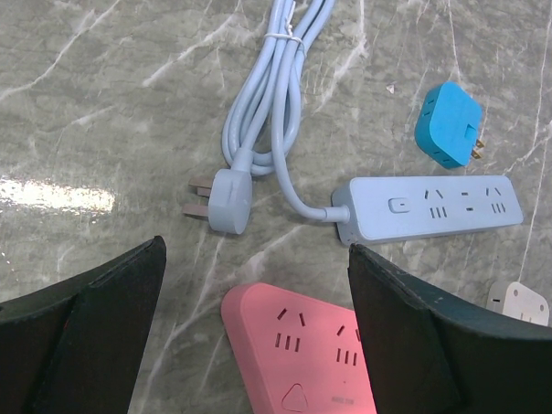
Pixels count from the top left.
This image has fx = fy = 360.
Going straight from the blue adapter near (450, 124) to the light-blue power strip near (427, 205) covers 8.8cm.
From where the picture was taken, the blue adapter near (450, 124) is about 30.2cm away.
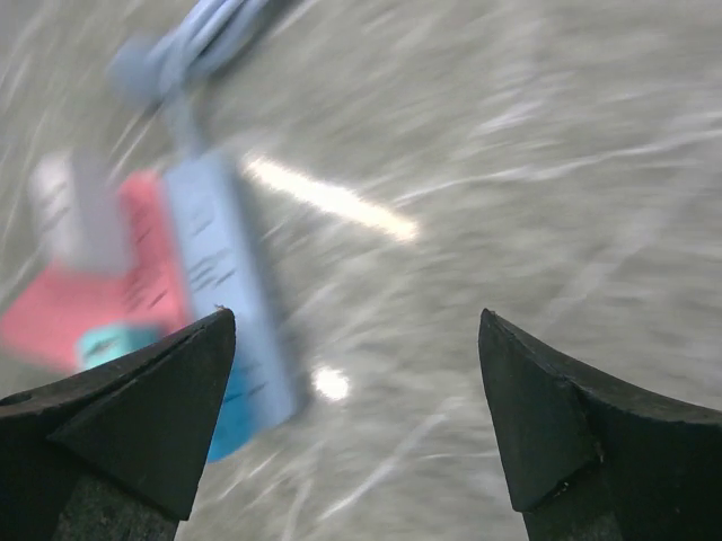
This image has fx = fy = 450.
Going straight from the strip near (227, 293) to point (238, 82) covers 15.1cm.
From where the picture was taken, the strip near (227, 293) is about 26.8cm away.
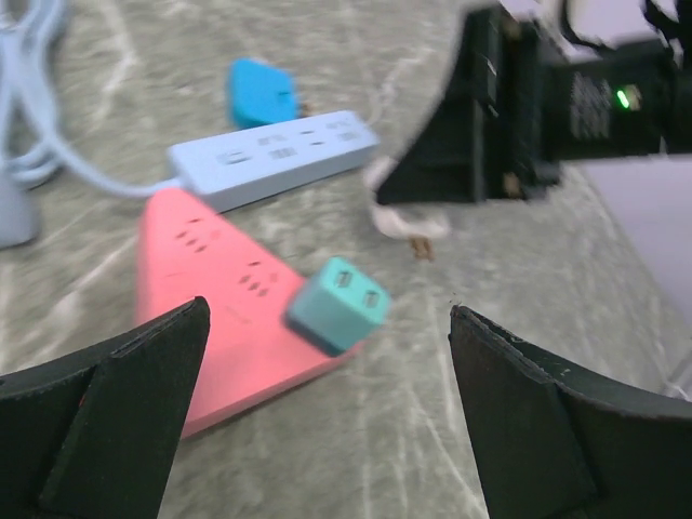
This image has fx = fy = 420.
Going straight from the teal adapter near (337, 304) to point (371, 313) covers 1.8cm.
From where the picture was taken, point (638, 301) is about 56.2cm away.
